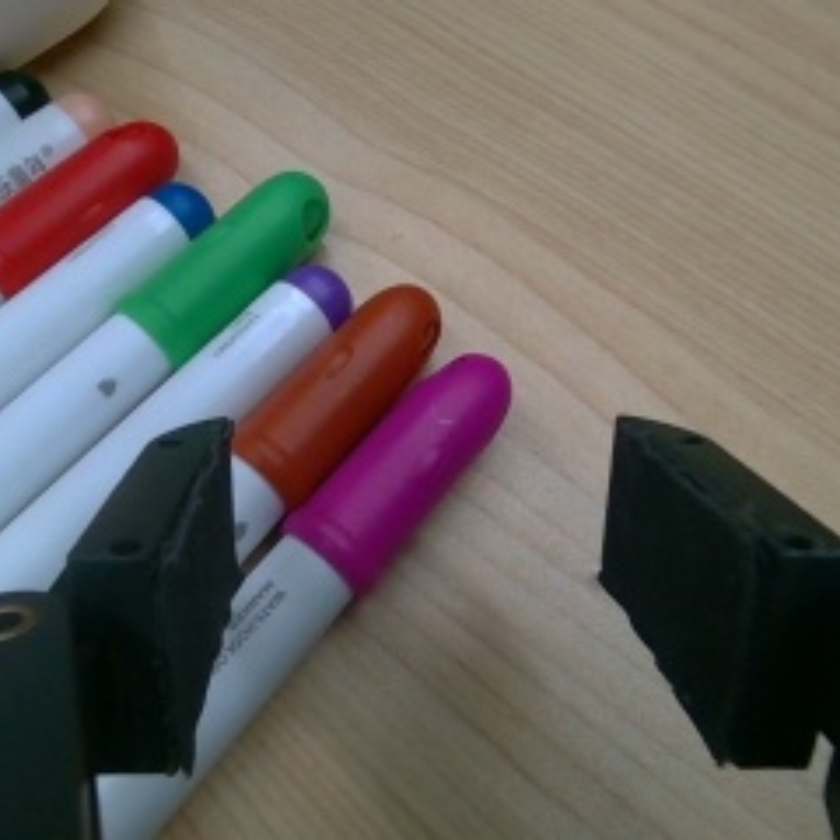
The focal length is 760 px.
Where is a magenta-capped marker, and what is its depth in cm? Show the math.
Position in the image: (376, 498)
Edges: (376, 432), (444, 493)
Size in pixels = √((444 - 376)² + (493 - 432)²) = 91 px
Physical size ≈ 1.5 cm
Distance from the camera = focal length · physical size / size in pixels = 760 · 1.5 / 91 = 12.5 cm
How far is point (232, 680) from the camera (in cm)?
10.8
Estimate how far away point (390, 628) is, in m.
0.126
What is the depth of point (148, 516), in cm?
7.3
